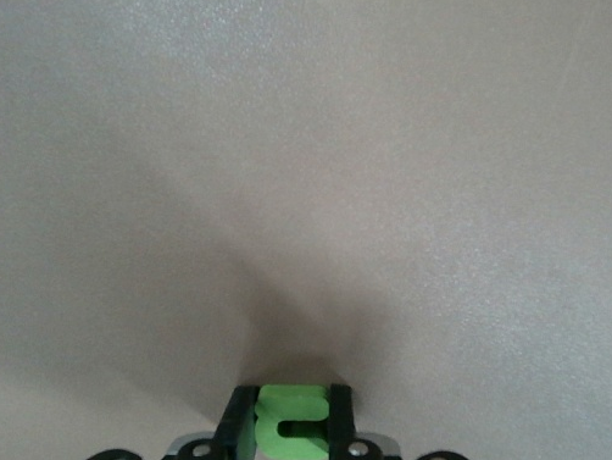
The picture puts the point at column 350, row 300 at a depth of 15 centimetres.
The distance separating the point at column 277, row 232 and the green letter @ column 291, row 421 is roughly 6 centimetres.
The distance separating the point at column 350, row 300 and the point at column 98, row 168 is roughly 9 centimetres.
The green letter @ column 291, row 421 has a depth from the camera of 15 centimetres.
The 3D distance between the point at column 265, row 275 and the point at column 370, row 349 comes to 4 centimetres.
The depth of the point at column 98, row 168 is 15 centimetres.
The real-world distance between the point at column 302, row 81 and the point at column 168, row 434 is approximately 12 centimetres.
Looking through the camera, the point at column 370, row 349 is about 15 centimetres away.
